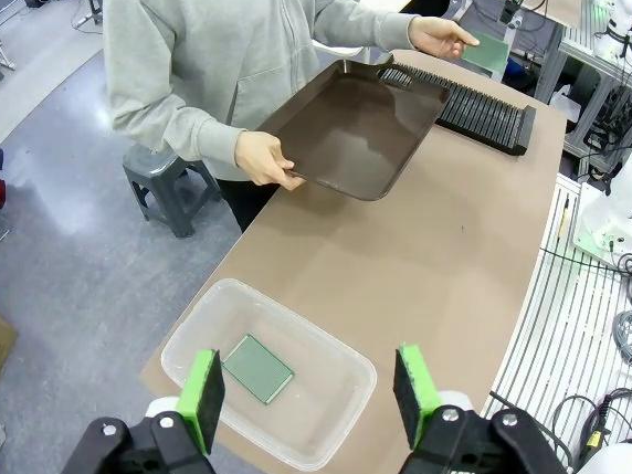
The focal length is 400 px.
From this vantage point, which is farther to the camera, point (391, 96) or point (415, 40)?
point (391, 96)

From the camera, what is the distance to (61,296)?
68.18 inches

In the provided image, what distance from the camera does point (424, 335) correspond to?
72.5cm

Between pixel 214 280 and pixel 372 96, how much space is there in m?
0.51

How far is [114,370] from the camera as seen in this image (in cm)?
154.7

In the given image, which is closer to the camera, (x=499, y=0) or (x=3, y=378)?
(x=3, y=378)

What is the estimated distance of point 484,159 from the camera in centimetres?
93.2

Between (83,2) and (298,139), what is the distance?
15.144 feet

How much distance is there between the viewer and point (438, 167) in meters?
0.92

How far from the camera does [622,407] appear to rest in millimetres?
719

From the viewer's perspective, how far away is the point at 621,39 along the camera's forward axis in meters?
1.30

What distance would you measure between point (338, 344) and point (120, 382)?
1347mm

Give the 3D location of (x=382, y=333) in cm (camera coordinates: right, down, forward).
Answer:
(12.6, 18.1, 73.1)

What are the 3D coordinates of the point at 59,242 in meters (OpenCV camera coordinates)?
(-1.426, 0.030, 1.896)

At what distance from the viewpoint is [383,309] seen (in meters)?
0.75

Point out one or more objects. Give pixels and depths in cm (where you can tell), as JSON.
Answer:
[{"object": "rack", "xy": [463, 103], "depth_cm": 100.5}, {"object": "dark brown tray", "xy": [354, 135], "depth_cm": 75.1}, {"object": "clear box", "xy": [325, 404]}]

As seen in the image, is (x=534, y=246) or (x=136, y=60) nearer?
(x=136, y=60)

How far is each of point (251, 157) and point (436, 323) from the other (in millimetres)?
461
